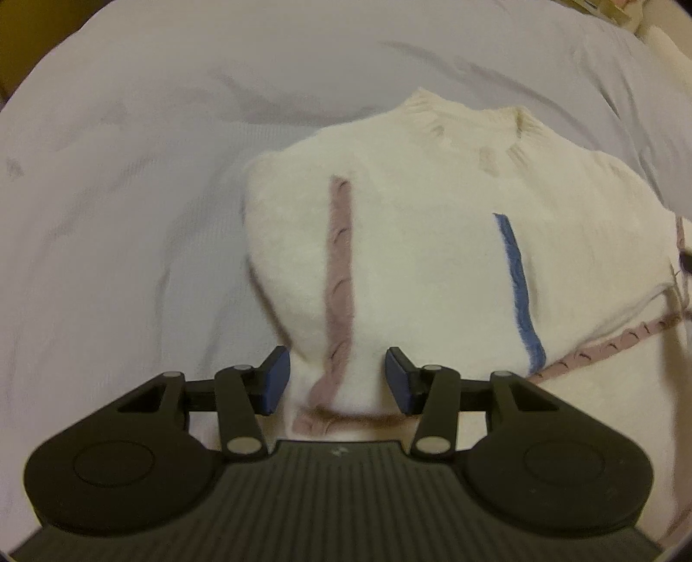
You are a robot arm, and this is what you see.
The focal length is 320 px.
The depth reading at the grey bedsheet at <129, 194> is 20.4 cm.
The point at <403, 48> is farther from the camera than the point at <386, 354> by 15.8 cm.
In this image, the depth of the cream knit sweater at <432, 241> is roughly 18.8 cm.
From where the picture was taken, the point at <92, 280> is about 17.5 cm away.
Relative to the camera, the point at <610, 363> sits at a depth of 18.1 cm.
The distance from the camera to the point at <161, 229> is 19.4 cm.
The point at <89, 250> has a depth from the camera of 18.3 cm.
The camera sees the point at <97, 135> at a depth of 22.3 cm.
